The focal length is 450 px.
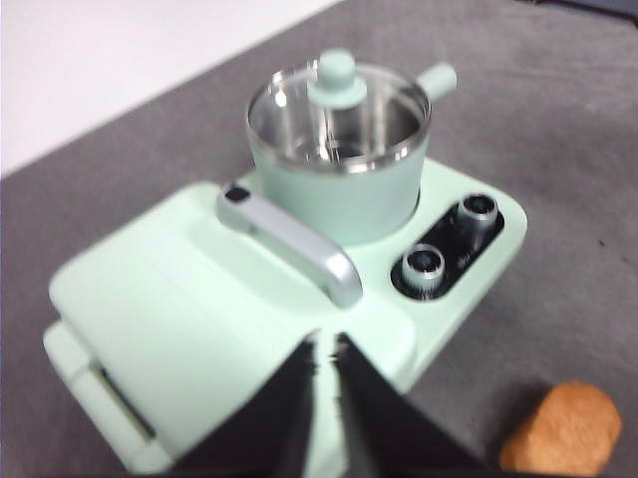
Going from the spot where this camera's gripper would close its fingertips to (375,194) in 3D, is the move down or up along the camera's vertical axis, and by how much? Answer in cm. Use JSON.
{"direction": "up", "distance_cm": 6.5}

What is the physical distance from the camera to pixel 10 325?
17.15 inches

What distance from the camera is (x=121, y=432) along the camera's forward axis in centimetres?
28.8

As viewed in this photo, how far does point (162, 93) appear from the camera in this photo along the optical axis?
0.708 metres

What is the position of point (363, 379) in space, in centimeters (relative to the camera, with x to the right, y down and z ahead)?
(0.8, 2.9, 9.3)

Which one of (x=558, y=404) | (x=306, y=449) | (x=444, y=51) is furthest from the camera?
(x=444, y=51)

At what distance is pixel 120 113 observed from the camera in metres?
0.679

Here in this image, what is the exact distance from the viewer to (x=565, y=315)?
0.404 metres

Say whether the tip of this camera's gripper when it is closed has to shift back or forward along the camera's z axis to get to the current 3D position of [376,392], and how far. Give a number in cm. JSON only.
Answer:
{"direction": "back", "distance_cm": 3.6}

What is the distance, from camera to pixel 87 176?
0.581 m

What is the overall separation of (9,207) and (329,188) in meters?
0.441

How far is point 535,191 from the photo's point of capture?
1.687ft

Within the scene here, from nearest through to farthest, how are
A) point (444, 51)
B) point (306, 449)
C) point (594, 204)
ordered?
point (306, 449) < point (594, 204) < point (444, 51)

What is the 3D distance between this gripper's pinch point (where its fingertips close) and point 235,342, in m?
0.199

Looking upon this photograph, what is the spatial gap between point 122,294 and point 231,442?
302mm

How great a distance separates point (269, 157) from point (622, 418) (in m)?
0.334

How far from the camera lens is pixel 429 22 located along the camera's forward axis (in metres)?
0.822

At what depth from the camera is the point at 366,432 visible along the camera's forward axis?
76 mm

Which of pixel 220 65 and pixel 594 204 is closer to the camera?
pixel 594 204

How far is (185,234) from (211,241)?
0.026 metres

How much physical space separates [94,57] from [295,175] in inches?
17.28

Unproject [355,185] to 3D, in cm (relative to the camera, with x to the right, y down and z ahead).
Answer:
(2.2, -4.1, 34.5)

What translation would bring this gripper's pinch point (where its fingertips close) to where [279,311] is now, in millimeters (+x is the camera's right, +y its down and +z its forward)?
(-34, 22, 199)

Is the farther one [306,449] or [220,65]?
[220,65]

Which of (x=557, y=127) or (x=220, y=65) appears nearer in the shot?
(x=557, y=127)

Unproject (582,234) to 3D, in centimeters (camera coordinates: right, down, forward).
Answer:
(26.3, -0.5, 46.7)

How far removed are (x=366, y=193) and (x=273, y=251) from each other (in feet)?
0.283
